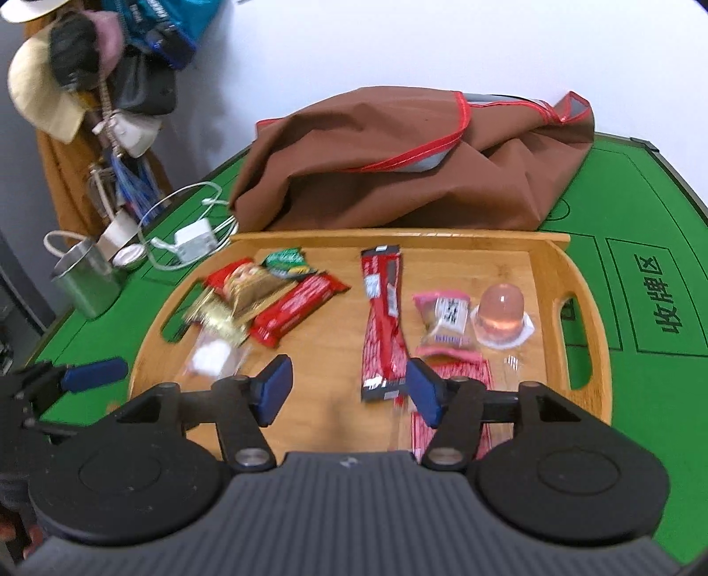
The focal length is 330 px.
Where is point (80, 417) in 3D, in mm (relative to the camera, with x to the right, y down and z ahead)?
(-292, 147, 248)

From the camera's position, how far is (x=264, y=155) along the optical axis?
362 mm

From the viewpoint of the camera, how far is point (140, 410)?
7.2 centimetres

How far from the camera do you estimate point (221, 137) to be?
36.27 inches

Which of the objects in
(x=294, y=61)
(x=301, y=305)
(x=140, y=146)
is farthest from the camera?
(x=294, y=61)

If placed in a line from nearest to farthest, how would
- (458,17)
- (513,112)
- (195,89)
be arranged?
(513,112)
(458,17)
(195,89)

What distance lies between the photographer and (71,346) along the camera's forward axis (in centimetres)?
34.4

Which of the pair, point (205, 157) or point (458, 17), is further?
point (205, 157)

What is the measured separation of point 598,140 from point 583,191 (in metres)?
0.27

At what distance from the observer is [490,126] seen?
0.33 metres

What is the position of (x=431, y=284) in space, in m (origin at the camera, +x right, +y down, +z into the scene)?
(0.071, 0.002, 0.280)

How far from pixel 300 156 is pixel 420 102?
0.16 meters

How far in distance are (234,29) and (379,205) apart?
0.76 m

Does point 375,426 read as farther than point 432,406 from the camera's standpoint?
Yes

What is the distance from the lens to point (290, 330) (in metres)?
0.27

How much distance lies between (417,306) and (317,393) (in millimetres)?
98

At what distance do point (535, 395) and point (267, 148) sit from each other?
1.206 feet

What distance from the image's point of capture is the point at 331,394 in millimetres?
221

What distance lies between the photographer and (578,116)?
1.384 feet

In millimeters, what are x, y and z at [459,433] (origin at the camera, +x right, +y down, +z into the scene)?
(25, 34, 66)

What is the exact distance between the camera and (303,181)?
33.0 cm

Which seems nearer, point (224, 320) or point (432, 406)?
point (432, 406)

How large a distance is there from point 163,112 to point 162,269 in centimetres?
51.9
